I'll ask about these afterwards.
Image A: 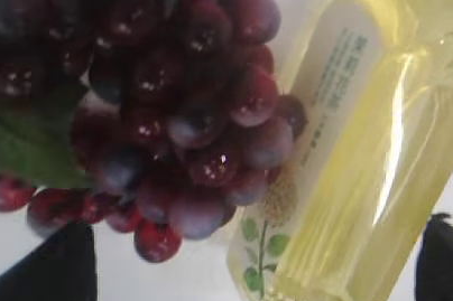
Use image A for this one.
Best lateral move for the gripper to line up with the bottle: right.
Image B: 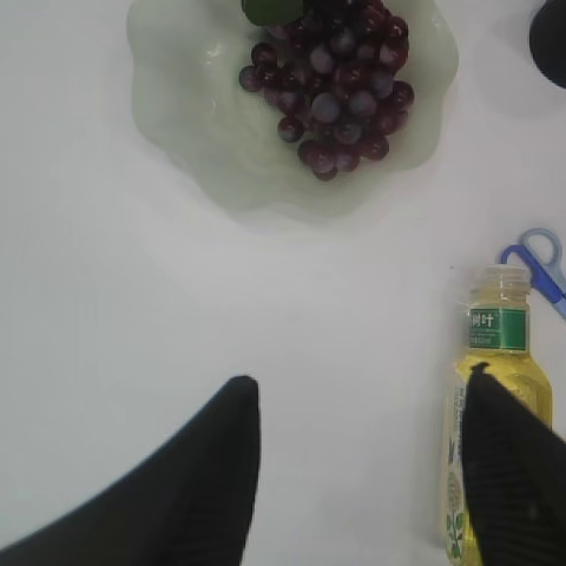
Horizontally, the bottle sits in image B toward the right.
